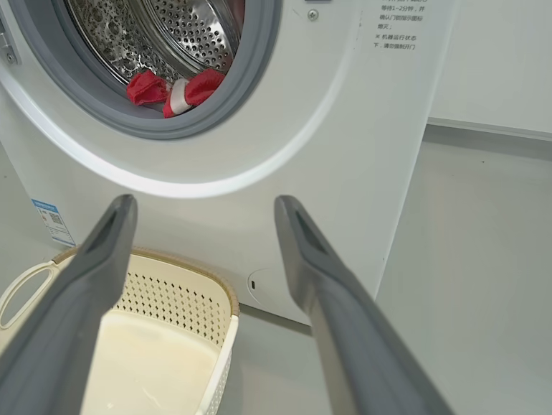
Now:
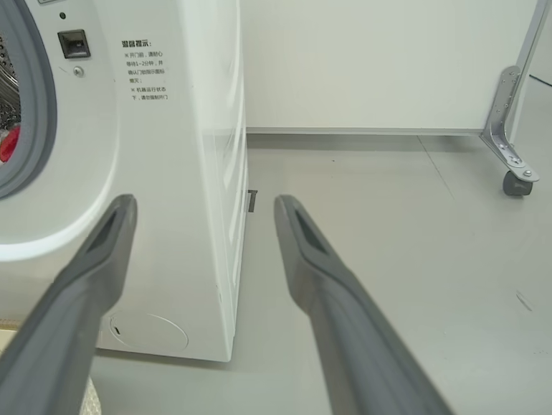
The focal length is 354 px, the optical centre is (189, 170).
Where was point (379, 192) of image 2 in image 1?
[537, 203]
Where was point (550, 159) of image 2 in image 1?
out of view
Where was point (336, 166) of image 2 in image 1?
[485, 167]
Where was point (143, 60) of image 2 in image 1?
[401, 5]
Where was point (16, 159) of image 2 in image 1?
[215, 100]
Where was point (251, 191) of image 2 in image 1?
hidden
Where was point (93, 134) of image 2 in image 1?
[304, 82]
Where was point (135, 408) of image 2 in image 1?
[260, 360]
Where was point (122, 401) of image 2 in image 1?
[247, 351]
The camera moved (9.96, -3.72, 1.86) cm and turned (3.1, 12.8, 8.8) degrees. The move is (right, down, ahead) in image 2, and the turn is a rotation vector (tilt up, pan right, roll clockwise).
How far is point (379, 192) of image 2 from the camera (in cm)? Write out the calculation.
Same point in image 1: (537, 203)
Lens distortion: too large to triangulate
Depth ≈ 74.9 cm
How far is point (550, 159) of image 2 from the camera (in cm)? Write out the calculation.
Same point in image 1: out of view, so can't triangulate
Depth ≈ 77.1 cm
